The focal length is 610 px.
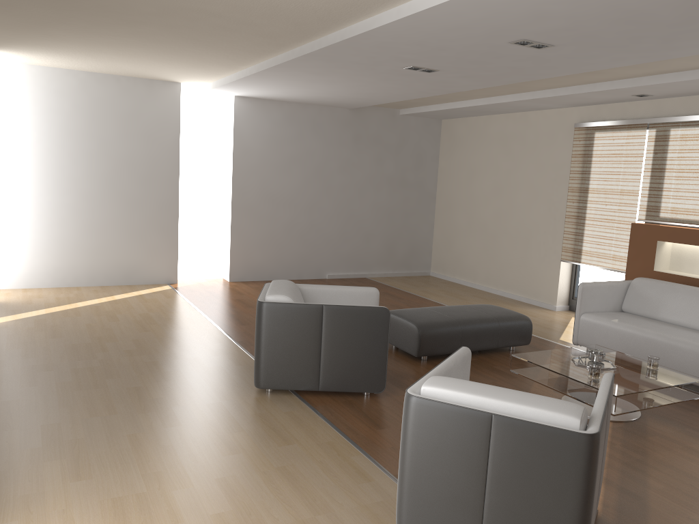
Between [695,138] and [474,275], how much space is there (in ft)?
12.1

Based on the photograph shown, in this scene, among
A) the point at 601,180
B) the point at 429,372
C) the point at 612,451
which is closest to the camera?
the point at 429,372

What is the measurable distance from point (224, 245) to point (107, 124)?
7.21 feet

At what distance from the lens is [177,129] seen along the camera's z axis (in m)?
7.74

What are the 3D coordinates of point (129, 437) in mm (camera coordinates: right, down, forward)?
(-1242, 988, 3415)

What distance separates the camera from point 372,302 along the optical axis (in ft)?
15.8

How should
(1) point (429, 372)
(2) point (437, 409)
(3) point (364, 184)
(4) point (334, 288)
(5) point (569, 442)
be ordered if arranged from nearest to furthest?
(5) point (569, 442)
(2) point (437, 409)
(1) point (429, 372)
(4) point (334, 288)
(3) point (364, 184)

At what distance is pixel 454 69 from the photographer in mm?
5356

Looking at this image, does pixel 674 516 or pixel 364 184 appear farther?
pixel 364 184

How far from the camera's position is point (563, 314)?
24.3 ft

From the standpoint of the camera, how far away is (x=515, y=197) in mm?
8213

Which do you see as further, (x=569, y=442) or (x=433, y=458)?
(x=433, y=458)

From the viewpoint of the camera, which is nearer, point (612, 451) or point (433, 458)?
point (433, 458)

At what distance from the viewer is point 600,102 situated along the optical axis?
22.4 feet

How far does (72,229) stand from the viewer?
7342 millimetres

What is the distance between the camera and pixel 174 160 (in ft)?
25.5

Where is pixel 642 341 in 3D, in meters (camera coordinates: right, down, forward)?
(2.47, 0.67, 5.10)

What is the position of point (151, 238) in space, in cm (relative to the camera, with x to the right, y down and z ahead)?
(-255, -30, 780)

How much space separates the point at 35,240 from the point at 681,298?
6.95 m

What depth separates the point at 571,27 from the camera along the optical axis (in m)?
3.75

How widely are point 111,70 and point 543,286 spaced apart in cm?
589

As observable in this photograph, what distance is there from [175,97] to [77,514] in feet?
19.9

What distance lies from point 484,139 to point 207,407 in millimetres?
6251
